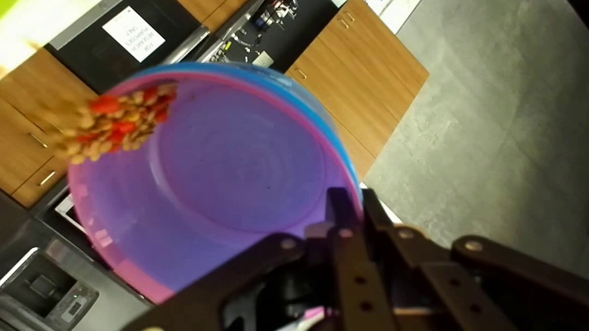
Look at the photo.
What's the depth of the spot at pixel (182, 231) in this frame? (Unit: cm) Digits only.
20.7
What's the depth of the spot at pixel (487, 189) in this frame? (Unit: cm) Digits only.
368.7
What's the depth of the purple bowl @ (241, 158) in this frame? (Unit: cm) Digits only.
19.7
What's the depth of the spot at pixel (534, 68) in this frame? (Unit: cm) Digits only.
403.5
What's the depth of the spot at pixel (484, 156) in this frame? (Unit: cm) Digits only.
368.3
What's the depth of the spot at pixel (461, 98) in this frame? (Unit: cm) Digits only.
357.0
